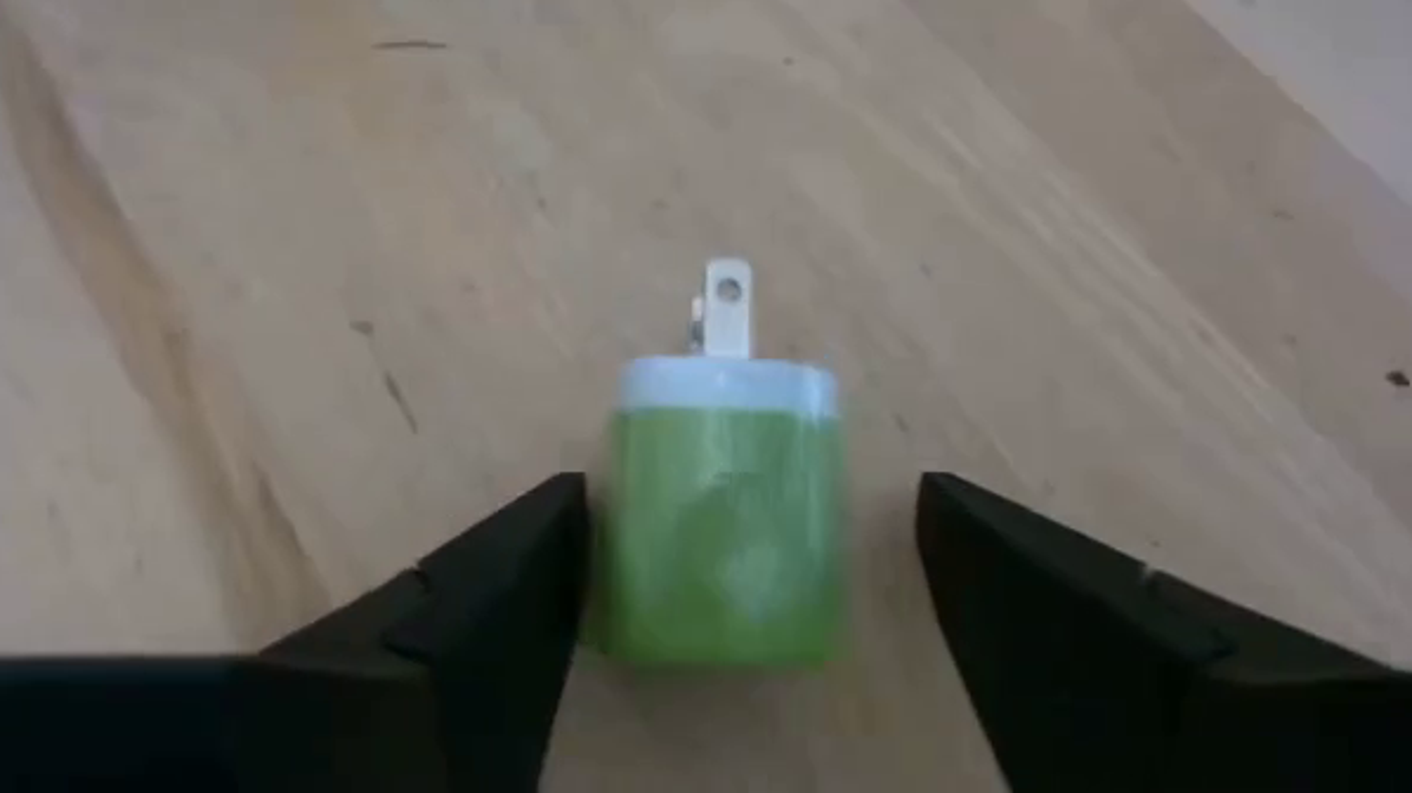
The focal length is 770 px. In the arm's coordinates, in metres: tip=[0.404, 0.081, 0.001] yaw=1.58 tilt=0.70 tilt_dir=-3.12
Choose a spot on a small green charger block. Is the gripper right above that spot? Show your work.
Small green charger block: at (721, 499)
Where the gripper would land: (749, 503)
Error right in the image ≈ -0.004 m
Error up in the image ≈ -0.003 m
Image right, in the arm's axes = (cos(yaw), sin(yaw)) = (cos(1.58), sin(1.58)) = (-0.009, 1.000)
Image up, in the arm's axes = (-sin(yaw), cos(yaw)) = (-1.000, -0.009)
Move = error right × image right + error up × image up = -0.004 × (-0.009, 1.000) + (-0.003) × (-1.000, -0.009) = (0.003, -0.004) m
Target = tip + move = (0.404, 0.081) + (0.003, -0.004) = (0.407, 0.077) m
Length of the move = √(0.003² + (-0.004)²) = 0.005 m
Lined up (within 0.02 m)? 0.005 < 0.02, so yes
